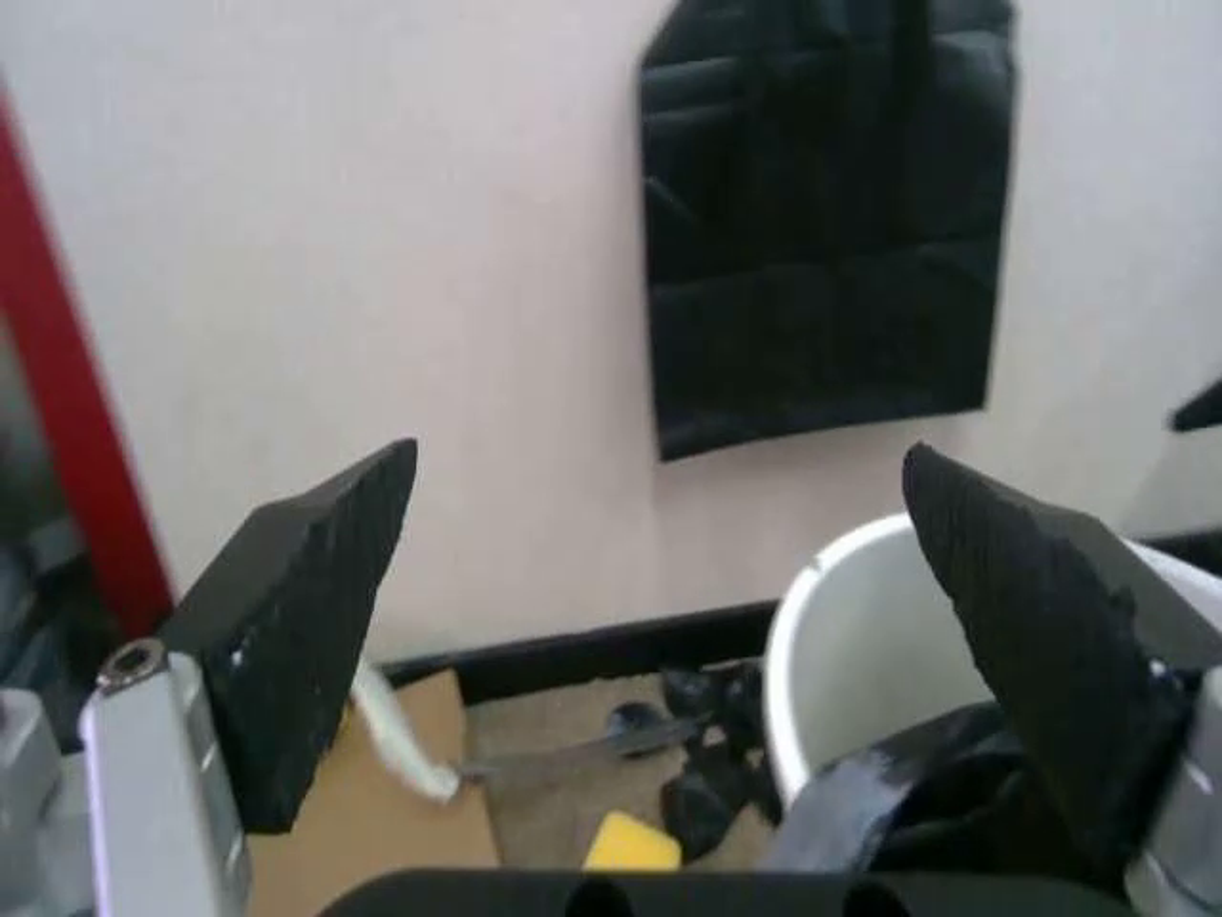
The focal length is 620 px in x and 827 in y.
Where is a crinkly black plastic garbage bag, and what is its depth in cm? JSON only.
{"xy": [825, 138], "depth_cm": 48.3}
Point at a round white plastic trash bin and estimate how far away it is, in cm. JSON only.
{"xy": [867, 658], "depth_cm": 35.9}
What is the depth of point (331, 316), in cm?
50.9
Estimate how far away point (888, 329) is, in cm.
53.7
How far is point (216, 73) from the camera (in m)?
0.441
